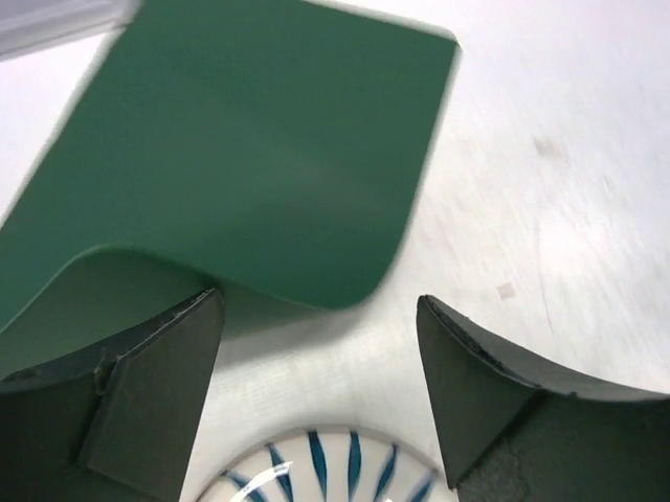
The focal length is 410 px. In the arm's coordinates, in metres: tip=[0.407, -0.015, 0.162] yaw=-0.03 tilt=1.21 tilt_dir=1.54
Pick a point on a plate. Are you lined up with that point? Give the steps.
Plate: pixel (329, 464)
Going straight down, the gripper lands at: (328, 347)
Error right in the image ≈ 0.000 m
Error up in the image ≈ -0.075 m
Image right, in the arm's axes = (cos(yaw), sin(yaw)) = (cos(-0.03), sin(-0.03)) = (1.000, -0.030)
Image up, in the arm's axes = (-sin(yaw), cos(yaw)) = (0.030, 1.000)
Move = error right × image right + error up × image up = 0.000 × (1.000, -0.030) + (-0.075) × (0.030, 1.000) = (-0.002, -0.075) m
Goal = tip + move = (0.407, -0.015) + (-0.002, -0.075) = (0.405, -0.090) m
Length of the move = √((-0.002)² + (-0.075)²) = 0.075 m
Lined up (within 0.02 m)? 0.075 ≥ 0.02, so no
